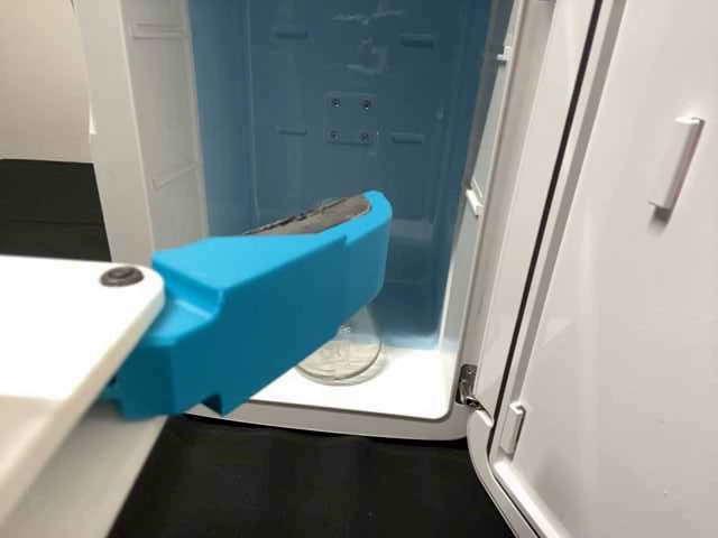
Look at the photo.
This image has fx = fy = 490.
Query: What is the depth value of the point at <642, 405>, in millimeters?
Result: roughly 215 mm
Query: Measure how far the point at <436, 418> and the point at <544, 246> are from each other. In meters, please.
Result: roughly 0.168 m
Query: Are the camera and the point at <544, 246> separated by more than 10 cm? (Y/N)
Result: Y
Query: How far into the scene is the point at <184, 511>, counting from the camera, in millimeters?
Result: roughly 321 mm
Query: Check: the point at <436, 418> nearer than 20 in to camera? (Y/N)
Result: Y
